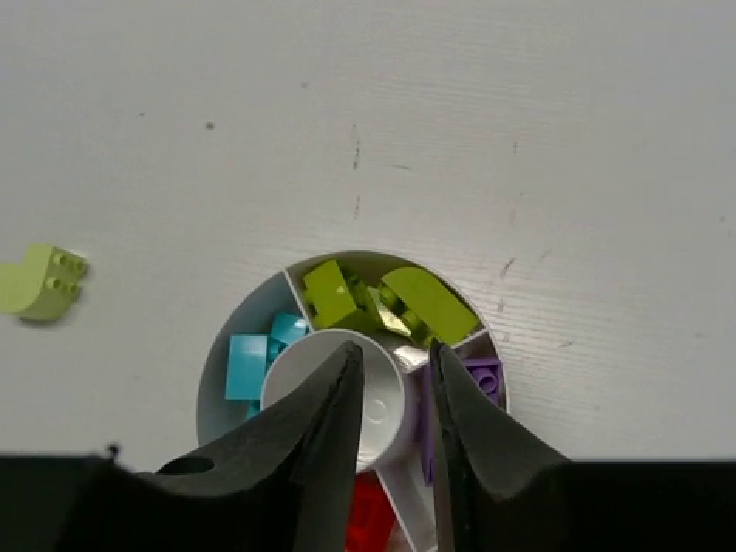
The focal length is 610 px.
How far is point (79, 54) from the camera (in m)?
0.46
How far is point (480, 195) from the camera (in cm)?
39.3
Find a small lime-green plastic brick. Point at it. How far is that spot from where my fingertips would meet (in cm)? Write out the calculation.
Where the fingertips would meet: at (395, 356), depth ≈ 14.9 cm
Small lime-green plastic brick: at (37, 288), depth ≈ 38.5 cm
Ahead = object depth - fingertip depth = 38.5 - 14.9 = 23.6 cm
Right of the fingertips ≈ -24.0 cm
Down from the fingertips ≈ -1.7 cm
Total distance = √(ahead² + right² + down²) = √(23.6² + (-24.0)² + (-1.7)²) = 33.7 cm
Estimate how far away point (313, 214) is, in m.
0.41
